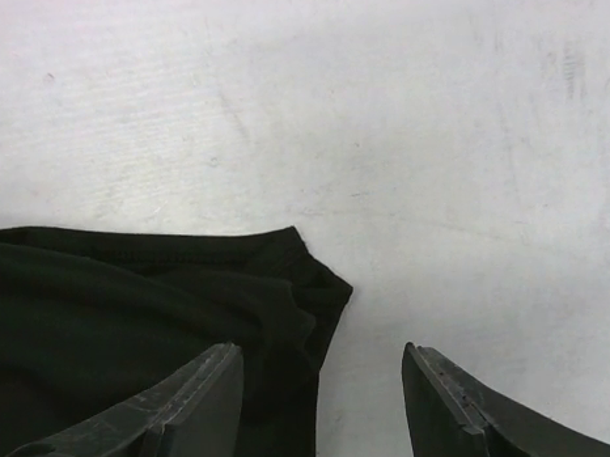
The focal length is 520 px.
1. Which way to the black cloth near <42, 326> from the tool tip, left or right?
The black cloth near <42, 326>? left.
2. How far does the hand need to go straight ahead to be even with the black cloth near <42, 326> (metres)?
0.047 metres or so.
